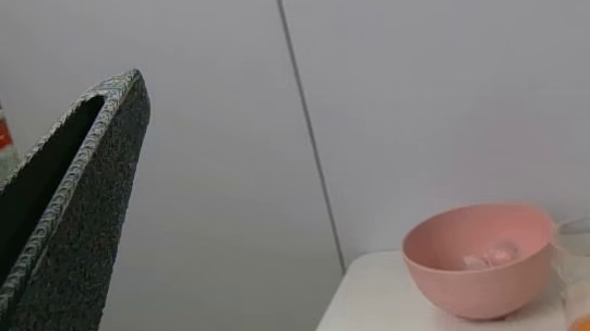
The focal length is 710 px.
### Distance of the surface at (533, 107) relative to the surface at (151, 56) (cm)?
44.5 cm

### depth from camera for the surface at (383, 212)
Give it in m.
0.846 m

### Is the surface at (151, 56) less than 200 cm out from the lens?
Yep

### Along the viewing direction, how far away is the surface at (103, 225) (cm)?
10.5 cm

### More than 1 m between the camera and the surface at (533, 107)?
Nope

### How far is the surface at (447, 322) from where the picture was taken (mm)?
667 mm

